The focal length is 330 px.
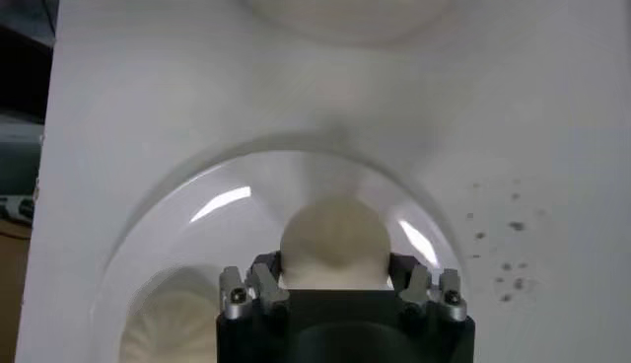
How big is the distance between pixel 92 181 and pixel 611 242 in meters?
0.510

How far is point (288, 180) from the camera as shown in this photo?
0.287 metres

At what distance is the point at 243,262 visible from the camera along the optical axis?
28.8cm

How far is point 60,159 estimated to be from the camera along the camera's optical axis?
0.291 metres

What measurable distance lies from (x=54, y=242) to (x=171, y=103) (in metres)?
0.158

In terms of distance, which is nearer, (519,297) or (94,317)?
(94,317)

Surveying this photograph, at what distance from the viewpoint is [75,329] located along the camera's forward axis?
275 millimetres

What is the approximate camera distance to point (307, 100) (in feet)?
1.046

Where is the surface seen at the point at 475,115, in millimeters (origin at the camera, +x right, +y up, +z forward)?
(161, 71, 334)

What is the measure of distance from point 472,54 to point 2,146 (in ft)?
3.202

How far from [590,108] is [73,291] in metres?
0.537

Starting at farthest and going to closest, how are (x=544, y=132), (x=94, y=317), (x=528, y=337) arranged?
(x=544, y=132), (x=528, y=337), (x=94, y=317)

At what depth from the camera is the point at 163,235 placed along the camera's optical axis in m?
0.271

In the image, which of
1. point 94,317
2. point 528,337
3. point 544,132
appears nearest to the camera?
point 94,317

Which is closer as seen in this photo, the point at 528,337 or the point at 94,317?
the point at 94,317

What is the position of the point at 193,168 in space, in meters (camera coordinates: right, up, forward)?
(-0.116, 0.016, 0.300)

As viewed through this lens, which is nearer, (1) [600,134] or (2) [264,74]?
(2) [264,74]

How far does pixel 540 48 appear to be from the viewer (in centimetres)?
35.2

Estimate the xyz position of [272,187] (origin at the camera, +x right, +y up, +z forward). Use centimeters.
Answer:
(-4.1, -0.2, 28.7)

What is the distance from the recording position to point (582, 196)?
336mm

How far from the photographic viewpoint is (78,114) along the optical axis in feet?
0.975

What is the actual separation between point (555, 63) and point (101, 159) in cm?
47.1

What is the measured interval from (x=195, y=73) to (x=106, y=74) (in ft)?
0.267
